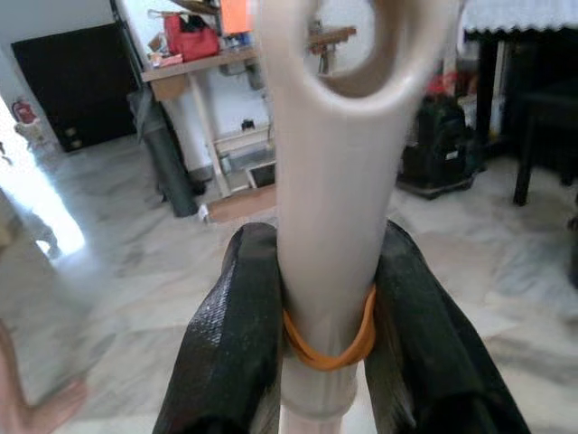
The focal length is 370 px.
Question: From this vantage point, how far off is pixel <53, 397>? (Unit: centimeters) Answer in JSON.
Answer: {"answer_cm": 102.9}

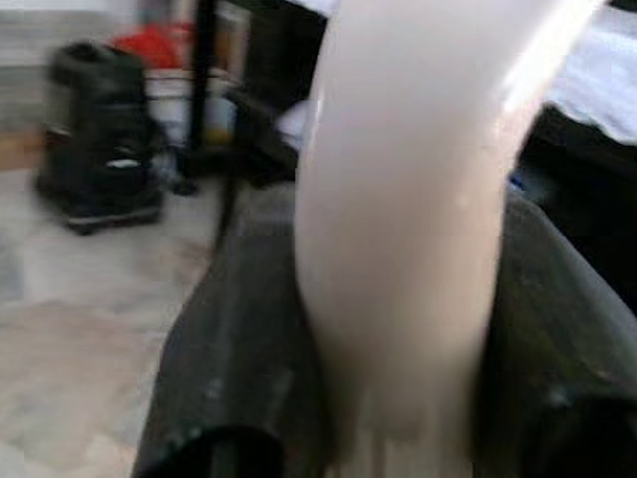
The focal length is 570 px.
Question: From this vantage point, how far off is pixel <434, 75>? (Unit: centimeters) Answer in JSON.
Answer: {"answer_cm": 8.5}

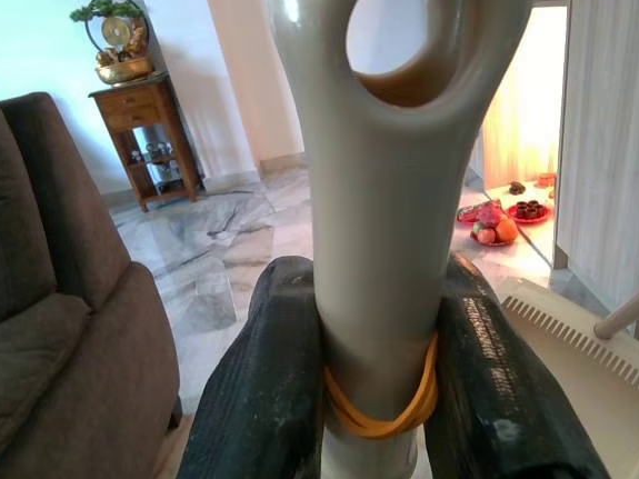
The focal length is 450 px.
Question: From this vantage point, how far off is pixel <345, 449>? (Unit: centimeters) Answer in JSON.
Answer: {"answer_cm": 8.3}

